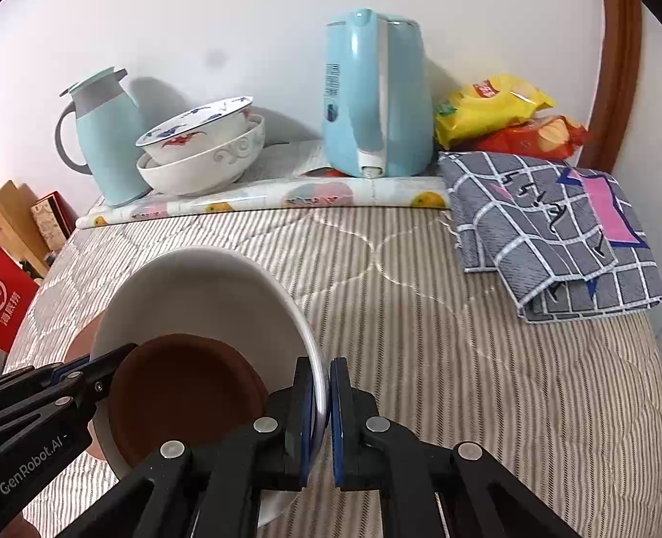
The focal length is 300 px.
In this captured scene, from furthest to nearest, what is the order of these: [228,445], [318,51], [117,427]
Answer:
1. [318,51]
2. [117,427]
3. [228,445]

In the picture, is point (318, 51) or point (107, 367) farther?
point (318, 51)

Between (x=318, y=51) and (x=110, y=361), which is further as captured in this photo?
(x=318, y=51)

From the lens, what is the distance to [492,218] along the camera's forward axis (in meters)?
0.223

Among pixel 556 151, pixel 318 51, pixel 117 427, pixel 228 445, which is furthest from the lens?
pixel 318 51

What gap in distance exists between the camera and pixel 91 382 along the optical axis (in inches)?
3.73

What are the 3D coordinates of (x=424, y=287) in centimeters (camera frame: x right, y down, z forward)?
(8.3, 1.5, 25.8)

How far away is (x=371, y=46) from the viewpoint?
0.675 feet

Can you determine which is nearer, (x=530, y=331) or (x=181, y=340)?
(x=181, y=340)

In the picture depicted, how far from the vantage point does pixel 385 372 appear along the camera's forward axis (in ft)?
0.693

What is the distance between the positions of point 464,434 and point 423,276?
0.469 ft

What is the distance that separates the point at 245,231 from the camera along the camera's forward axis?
33.1 centimetres

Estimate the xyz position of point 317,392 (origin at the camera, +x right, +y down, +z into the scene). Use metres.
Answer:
(-0.004, 0.040, 0.091)

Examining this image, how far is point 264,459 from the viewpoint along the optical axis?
0.214 feet

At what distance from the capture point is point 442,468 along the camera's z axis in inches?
2.43

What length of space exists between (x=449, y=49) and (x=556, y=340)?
41.2 cm

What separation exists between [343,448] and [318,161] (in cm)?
40.0

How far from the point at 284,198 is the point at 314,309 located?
5.62 inches

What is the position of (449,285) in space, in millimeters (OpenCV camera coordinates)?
(107, 14, 256)

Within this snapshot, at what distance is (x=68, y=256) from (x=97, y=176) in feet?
0.484

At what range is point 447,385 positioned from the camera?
0.199 meters

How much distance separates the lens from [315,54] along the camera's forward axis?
365 mm

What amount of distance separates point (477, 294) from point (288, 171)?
297 mm
